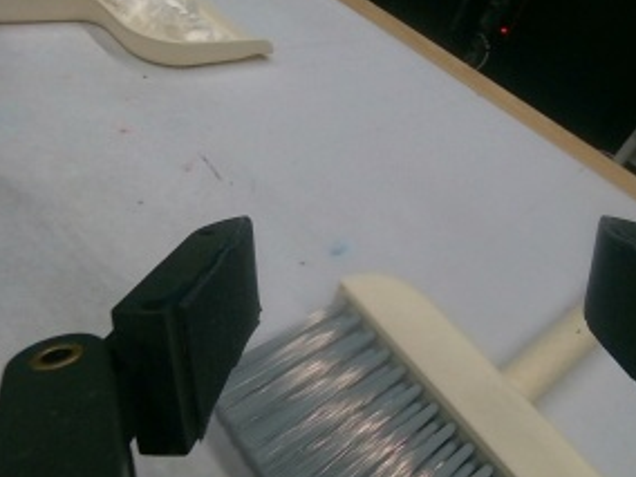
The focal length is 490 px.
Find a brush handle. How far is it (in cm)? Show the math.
Pixel: (560, 345)
Endpoints: (538, 336), (568, 369)
Apparent size = √((568 - 538)² + (369 - 336)²) = 45 px
Real size ≈ 2.2 cm
Depth = focal length · real size / apparent size = 490 · 2.2 / 45 = 24.0 cm
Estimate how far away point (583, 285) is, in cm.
30.3
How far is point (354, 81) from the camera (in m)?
0.405
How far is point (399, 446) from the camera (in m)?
0.176
